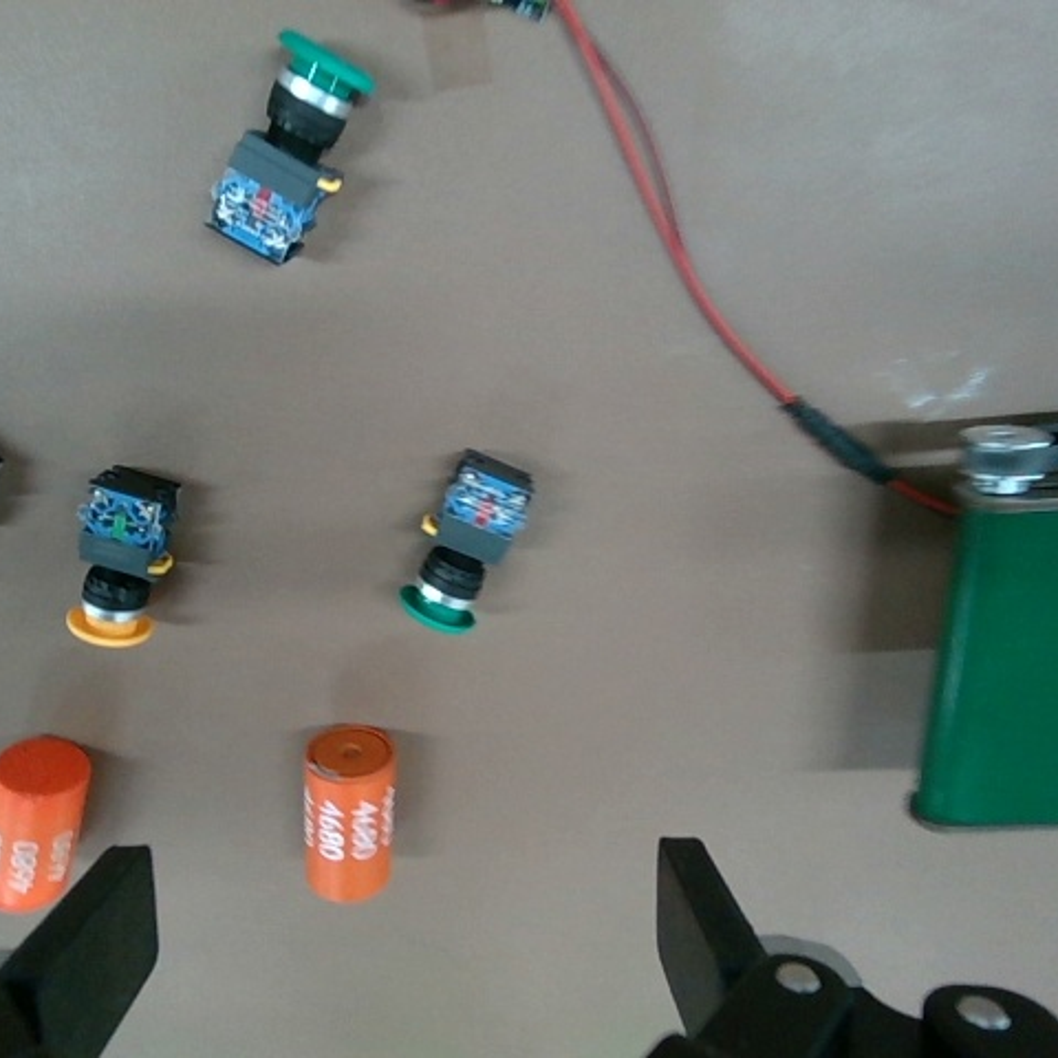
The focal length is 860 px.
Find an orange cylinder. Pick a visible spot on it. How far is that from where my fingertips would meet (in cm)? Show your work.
Where the fingertips would meet: pixel (411, 861), depth ≈ 16.4 cm
Orange cylinder: pixel (40, 781), depth ≈ 43.2 cm
Ahead = object depth − fingertip depth = 43.2 − 16.4 = 26.8 cm
Right of the fingertips ≈ -20.6 cm
Down from the fingertips ≈ 6.1 cm
Distance = √(ahead² + right² + down²) = √(26.8² + (-20.6)² + 6.1²) = 34.3 cm
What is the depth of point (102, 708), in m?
0.451
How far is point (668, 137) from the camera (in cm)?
33.9
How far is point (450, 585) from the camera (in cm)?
38.4
